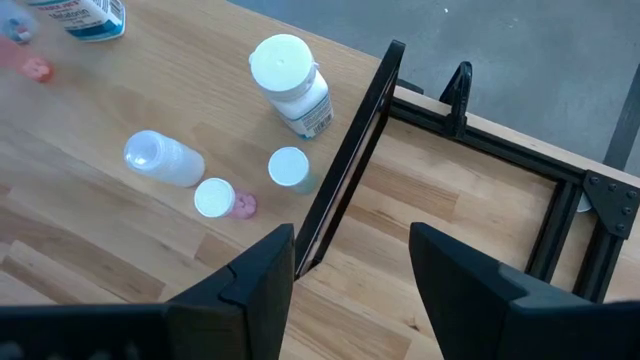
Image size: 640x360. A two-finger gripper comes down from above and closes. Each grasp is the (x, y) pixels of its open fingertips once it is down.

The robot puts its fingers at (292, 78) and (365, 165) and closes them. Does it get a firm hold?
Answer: No

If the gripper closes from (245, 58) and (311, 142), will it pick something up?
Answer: Yes

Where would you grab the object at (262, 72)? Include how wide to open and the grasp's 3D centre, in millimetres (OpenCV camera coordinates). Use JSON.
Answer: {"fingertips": [[253, 106], [334, 69]], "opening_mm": 63, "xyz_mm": [-24, -66, 230]}

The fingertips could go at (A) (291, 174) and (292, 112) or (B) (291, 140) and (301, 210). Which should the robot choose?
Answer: B

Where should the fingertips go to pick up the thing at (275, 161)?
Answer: [[274, 198], [318, 151]]

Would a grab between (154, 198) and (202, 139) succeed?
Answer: Yes

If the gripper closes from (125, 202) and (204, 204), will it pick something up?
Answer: No

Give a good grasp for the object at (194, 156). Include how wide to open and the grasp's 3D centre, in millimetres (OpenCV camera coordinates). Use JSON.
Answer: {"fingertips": [[154, 192], [182, 129]], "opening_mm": 54, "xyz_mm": [-124, -16, 253]}

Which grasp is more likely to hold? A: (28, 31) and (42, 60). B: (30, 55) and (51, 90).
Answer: B

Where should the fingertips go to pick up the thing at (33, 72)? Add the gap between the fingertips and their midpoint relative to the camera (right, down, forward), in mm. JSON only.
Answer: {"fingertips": [[23, 82], [58, 60]], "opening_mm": 40, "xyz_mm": [-278, -107, 312]}

